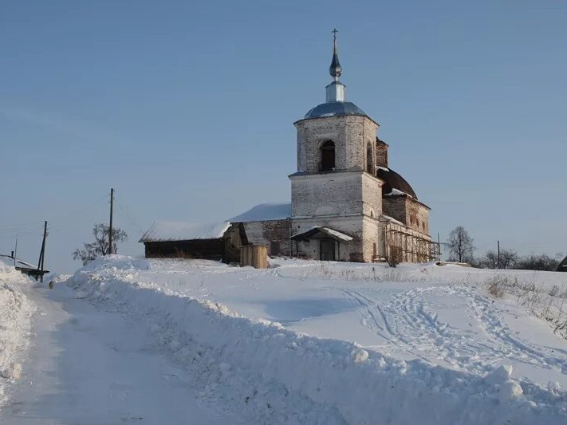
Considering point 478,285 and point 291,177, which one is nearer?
point 478,285

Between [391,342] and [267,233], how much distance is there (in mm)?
28161

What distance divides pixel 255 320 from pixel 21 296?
8526 millimetres

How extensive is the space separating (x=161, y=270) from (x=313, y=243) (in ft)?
46.2

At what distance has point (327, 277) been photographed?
21885 mm

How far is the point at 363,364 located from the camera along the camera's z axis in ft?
19.2

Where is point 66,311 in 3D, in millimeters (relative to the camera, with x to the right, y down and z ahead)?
(-5152, 2348, 14252)

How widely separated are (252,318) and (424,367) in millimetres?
4800

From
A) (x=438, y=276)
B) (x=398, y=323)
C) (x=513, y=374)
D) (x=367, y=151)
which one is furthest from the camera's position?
(x=367, y=151)

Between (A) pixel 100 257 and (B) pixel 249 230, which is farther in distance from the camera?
(B) pixel 249 230

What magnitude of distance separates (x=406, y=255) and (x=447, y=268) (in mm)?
10047

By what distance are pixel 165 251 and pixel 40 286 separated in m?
10.00

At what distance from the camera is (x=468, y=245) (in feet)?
238

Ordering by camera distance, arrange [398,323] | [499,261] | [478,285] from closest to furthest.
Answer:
1. [398,323]
2. [478,285]
3. [499,261]

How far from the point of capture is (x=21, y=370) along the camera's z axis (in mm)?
7957

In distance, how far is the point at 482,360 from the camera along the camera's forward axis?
317 inches

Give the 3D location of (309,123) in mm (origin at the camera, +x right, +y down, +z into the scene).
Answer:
(1622, -5506, 36932)

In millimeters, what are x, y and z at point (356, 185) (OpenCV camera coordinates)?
(4376, -1619, 35736)

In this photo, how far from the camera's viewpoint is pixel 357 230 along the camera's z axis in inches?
1385

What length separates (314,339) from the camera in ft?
23.7

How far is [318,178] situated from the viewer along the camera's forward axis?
36.3m

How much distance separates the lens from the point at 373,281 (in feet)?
62.6

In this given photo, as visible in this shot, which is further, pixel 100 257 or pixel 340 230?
pixel 340 230
